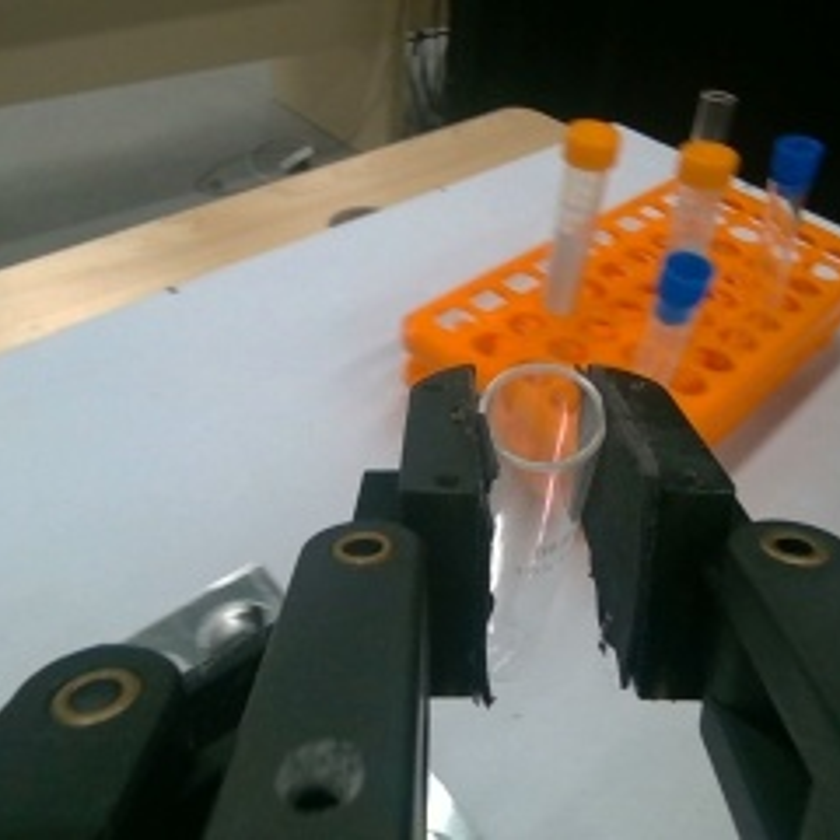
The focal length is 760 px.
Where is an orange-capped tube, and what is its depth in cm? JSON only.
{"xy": [593, 145], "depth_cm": 28.0}
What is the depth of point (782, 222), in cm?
31.2
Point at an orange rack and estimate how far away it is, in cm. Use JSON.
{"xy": [488, 327], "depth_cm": 32.5}
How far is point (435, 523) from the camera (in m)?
0.080
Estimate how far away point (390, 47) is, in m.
1.769
